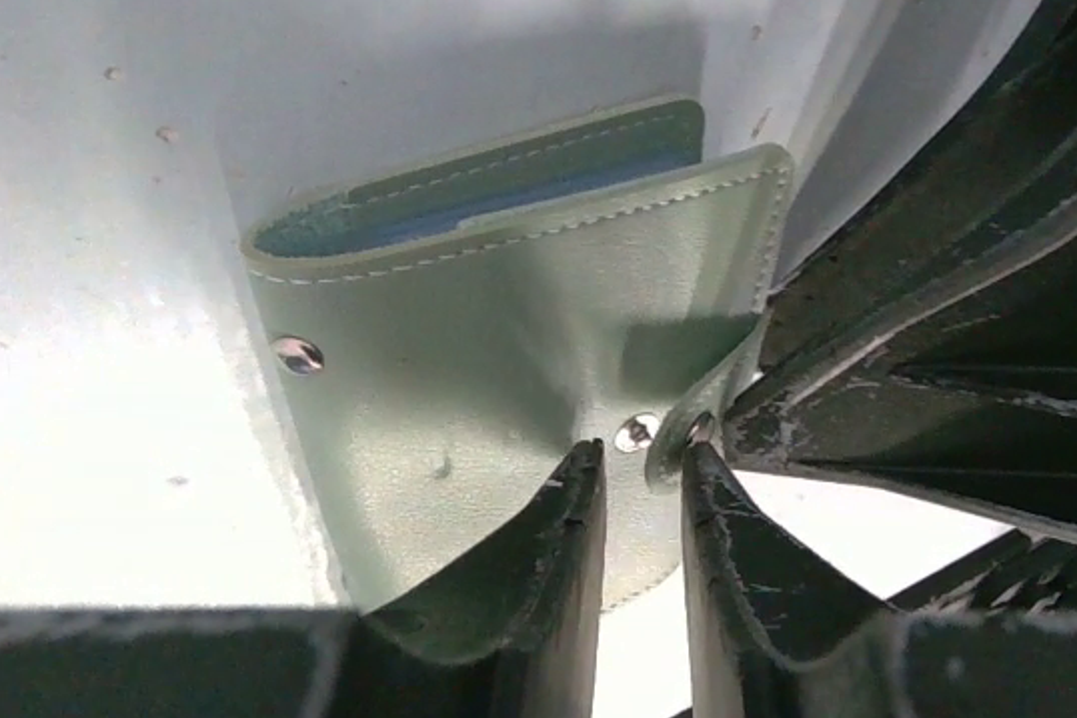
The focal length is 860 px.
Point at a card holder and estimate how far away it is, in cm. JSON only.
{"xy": [511, 295], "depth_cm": 12.0}
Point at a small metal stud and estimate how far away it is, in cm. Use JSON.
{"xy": [299, 355], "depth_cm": 11.6}
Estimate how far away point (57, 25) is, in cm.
8.6
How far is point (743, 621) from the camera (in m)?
0.07
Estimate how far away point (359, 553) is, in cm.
14.6
